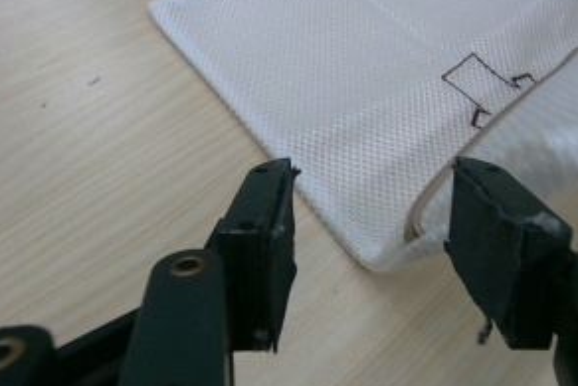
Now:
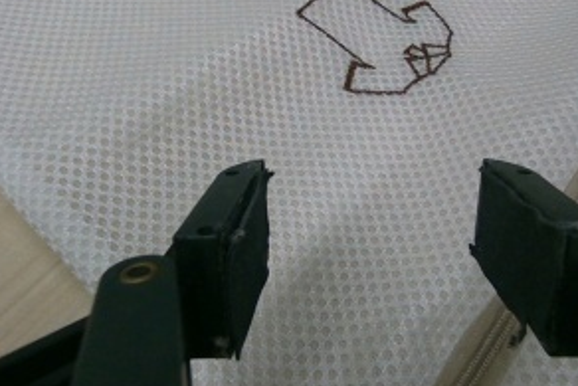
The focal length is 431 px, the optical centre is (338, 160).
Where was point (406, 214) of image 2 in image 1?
hidden
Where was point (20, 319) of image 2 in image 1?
hidden
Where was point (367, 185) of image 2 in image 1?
hidden
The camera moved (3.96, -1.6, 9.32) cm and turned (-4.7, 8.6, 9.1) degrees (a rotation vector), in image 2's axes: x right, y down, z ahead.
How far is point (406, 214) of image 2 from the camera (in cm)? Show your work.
In image 1: hidden, so can't triangulate
Depth by eye ~ 15.6 cm
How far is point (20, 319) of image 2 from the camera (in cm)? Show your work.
In image 1: hidden, so can't triangulate
Depth by eye ~ 12.6 cm
